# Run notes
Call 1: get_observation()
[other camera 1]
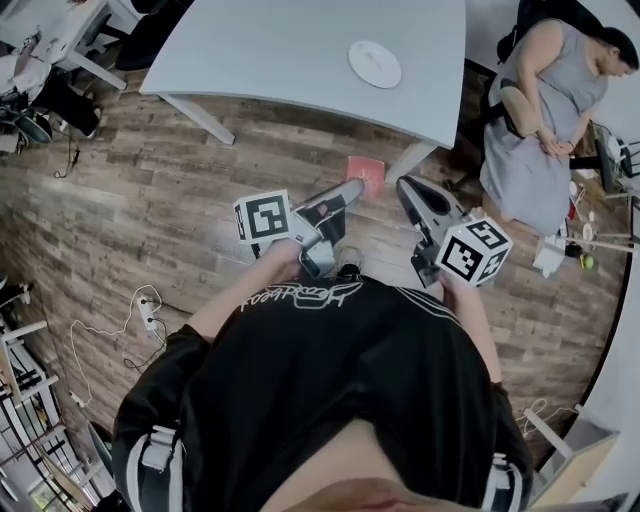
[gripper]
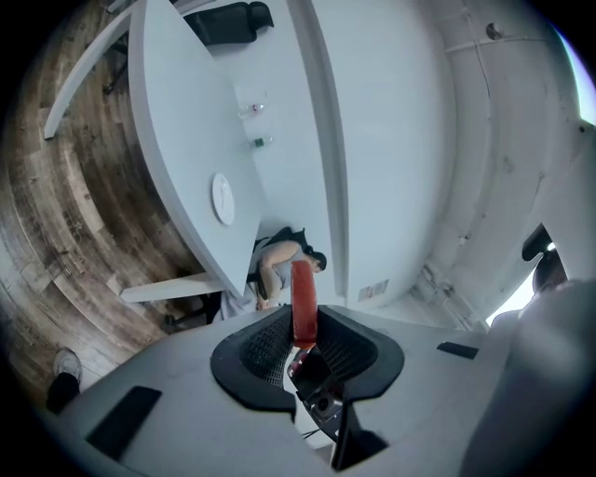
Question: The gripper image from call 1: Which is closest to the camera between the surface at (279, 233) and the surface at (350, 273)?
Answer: The surface at (279, 233).

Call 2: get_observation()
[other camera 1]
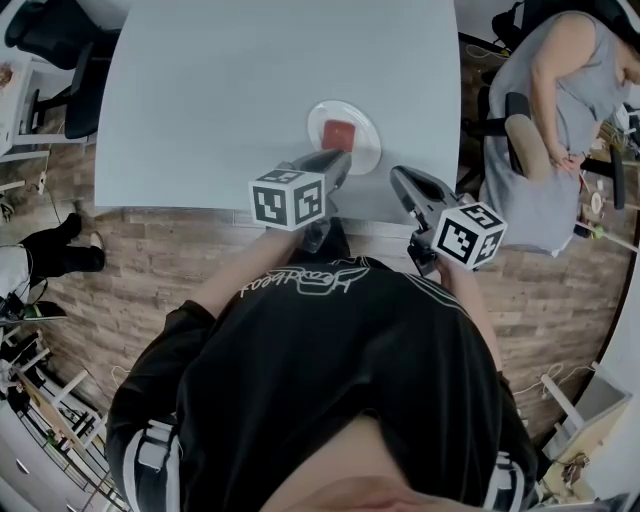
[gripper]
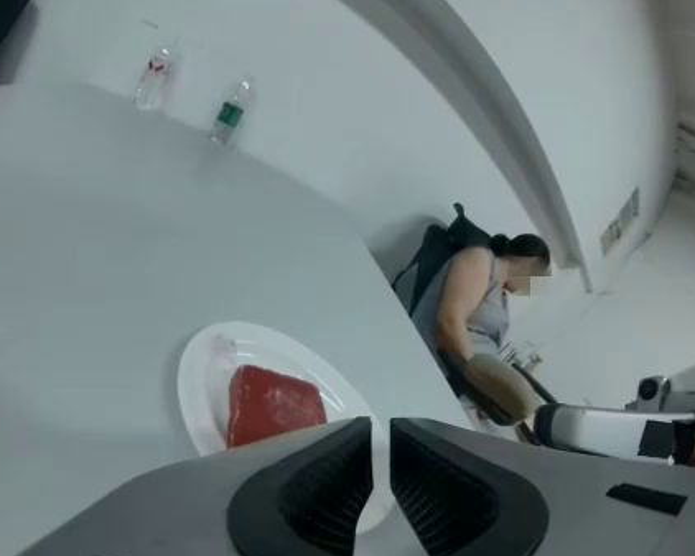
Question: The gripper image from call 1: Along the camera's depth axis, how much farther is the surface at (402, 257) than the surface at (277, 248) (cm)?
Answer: 84 centimetres.

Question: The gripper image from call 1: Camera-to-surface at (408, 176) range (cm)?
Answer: 114 centimetres.

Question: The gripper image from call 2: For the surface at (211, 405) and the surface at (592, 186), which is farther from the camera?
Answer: The surface at (592, 186).

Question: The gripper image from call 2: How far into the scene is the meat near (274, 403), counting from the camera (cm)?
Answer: 14 centimetres.

